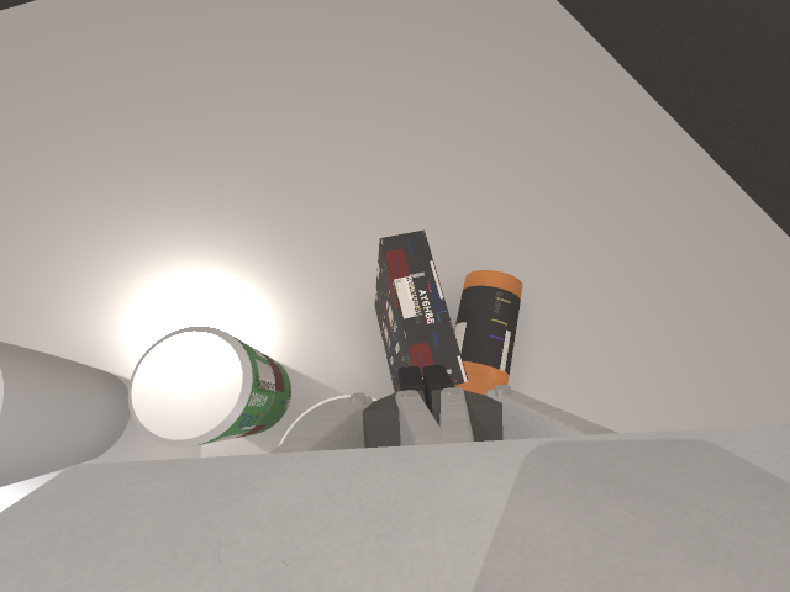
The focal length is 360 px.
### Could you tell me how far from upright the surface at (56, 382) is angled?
~3°.

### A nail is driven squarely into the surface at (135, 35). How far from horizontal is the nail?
~90°.

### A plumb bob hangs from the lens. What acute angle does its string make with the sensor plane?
~72°.

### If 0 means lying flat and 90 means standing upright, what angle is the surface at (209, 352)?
~0°.

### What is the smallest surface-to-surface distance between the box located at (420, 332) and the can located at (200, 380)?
~3.4in.

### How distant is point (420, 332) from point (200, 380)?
~4.9in.

